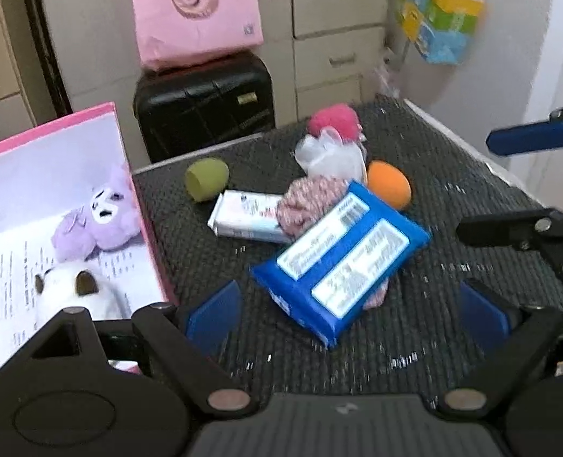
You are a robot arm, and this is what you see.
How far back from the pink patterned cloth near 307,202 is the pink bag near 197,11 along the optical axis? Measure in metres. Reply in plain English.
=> From the viewpoint, the pink bag near 197,11 is farther than the pink patterned cloth near 307,202 by approximately 0.519 metres.
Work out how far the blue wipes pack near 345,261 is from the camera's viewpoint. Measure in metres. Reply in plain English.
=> The depth at the blue wipes pack near 345,261 is 0.314 metres.
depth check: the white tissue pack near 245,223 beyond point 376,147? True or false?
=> False.
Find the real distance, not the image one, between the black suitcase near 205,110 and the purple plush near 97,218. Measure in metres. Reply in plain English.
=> The distance from the black suitcase near 205,110 to the purple plush near 97,218 is 0.657 metres.
